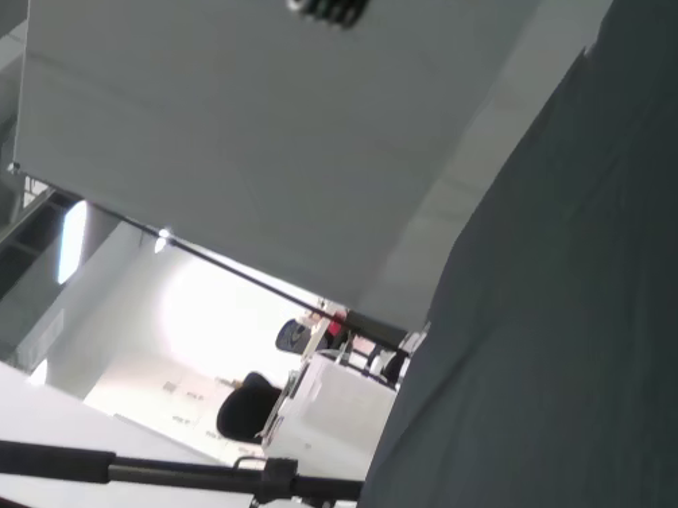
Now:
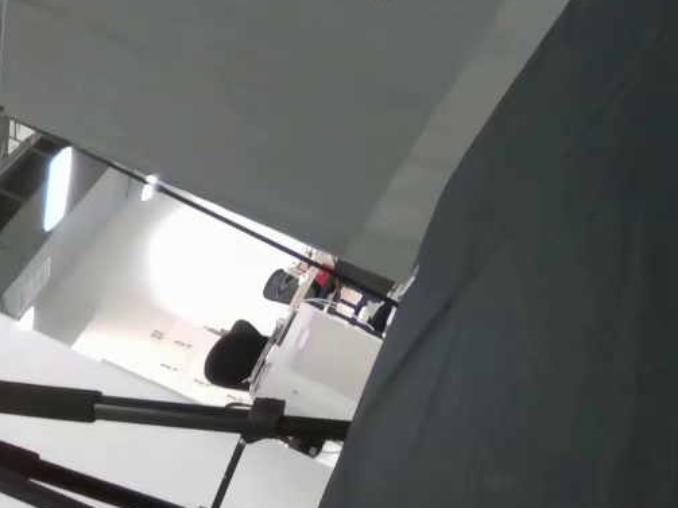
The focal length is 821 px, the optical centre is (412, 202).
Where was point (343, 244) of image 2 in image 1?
[355, 295]
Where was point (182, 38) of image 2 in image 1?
[196, 95]
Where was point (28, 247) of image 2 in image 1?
[42, 299]
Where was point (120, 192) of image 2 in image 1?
[134, 244]
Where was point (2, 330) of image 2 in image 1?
[13, 384]
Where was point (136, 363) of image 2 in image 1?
[148, 416]
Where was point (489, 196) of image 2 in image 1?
[498, 256]
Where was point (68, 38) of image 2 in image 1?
[85, 97]
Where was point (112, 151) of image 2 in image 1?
[124, 206]
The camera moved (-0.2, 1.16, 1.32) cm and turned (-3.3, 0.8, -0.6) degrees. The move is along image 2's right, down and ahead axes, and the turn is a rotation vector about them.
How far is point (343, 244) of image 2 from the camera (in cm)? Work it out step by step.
Match in image 1: (355, 295)
Lens distortion: small
Corrected for the turn = (355, 295) rotated by (3.3, -0.8, 0.6) degrees = (343, 247)
Disparity in y = 247 - 244 = 3 px, too small to triangulate
Depth: about 242.6 cm
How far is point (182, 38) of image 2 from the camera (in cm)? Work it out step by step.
Match in image 1: (196, 95)
Lens distortion: small
Corrected for the turn = (196, 95) rotated by (3.3, -0.8, 0.6) degrees = (183, 44)
Disparity in y = 44 - 38 = 6 px, too small to triangulate
Depth: about 197.0 cm
